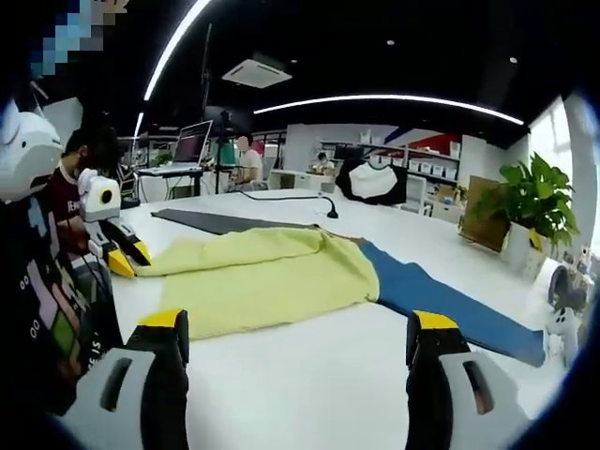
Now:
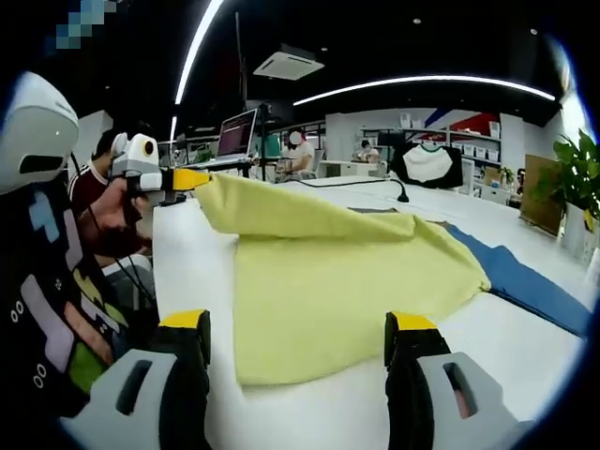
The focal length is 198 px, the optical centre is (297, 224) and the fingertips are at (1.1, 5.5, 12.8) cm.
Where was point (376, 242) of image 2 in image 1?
[285, 254]
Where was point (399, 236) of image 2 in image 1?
[305, 250]
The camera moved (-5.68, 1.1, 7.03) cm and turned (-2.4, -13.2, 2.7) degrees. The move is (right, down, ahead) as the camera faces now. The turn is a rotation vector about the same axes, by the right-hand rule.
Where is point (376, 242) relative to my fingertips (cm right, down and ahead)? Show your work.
Same point in image 1: (285, 254)
Lens distortion: too large to triangulate
Depth by eye ≈ 25.6 cm
Right of the camera ≈ 10.7 cm
Down from the camera ≈ 2.5 cm
Offset = (right, down, depth) − fingertips = (10.7, 2.5, 25.6) − (1.1, 5.5, 12.8) = (9.6, -3.0, 12.8) cm
Is that point where the fingertips would close? no
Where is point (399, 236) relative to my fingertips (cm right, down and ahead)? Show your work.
Same point in image 1: (305, 250)
Lens distortion: too large to triangulate
Depth by eye ≈ 25.5 cm
Right of the camera ≈ 14.5 cm
Down from the camera ≈ 1.7 cm
Offset = (right, down, depth) − fingertips = (14.5, 1.7, 25.5) − (1.1, 5.5, 12.8) = (13.4, -3.8, 12.7) cm
Is that point where the fingertips would close? no
